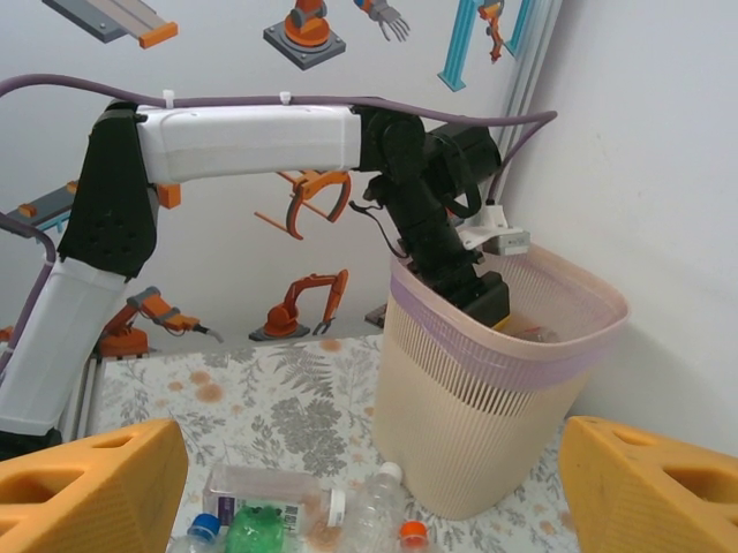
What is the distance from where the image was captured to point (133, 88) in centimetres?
62.1

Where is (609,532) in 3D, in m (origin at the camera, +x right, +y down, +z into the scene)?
(0.041, 0.044, 0.077)

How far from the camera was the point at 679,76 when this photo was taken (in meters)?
0.64

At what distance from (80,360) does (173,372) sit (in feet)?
1.07

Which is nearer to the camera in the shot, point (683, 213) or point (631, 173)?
point (683, 213)

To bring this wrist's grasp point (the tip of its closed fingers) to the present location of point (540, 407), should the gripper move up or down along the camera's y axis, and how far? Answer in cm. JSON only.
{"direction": "down", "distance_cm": 10.8}

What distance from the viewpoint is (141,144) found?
340 millimetres

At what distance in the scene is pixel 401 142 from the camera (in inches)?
16.12

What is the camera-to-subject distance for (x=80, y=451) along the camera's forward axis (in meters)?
0.07

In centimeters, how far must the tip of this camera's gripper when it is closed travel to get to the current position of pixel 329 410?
64.5

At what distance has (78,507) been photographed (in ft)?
0.20

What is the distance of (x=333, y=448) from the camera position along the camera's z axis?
0.65 meters

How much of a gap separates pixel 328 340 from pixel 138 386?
330mm

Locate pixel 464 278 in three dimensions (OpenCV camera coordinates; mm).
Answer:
(99, 3, 481)

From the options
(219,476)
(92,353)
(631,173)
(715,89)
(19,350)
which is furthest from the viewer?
(92,353)

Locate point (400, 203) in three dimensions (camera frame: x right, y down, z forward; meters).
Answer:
(0.030, -0.071, 0.449)

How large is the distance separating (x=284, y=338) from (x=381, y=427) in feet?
1.18

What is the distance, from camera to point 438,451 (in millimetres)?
533

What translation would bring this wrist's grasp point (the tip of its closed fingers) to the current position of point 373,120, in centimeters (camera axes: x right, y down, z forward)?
(0.2, -16.8, 29.9)

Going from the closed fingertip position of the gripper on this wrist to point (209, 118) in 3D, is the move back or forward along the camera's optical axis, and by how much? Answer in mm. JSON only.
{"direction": "forward", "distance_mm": 255}

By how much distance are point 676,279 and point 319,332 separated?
639 mm

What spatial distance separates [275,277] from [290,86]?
1.102 feet

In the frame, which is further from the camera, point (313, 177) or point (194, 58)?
point (313, 177)

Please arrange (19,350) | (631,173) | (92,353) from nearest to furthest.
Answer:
1. (19,350)
2. (631,173)
3. (92,353)

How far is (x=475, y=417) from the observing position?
0.48m

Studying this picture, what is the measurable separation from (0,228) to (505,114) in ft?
2.75
